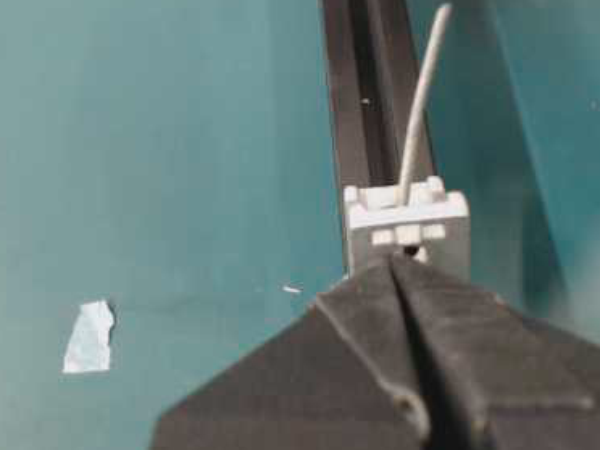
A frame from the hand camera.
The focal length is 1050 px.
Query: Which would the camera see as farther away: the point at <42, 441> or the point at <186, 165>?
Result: point at <186, 165>
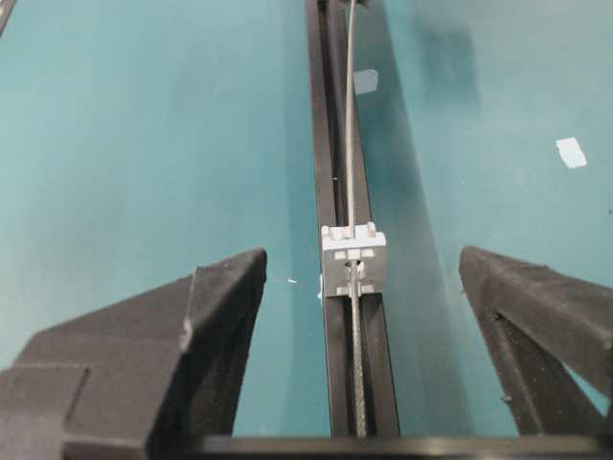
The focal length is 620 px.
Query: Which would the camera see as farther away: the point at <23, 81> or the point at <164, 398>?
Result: point at <23, 81>
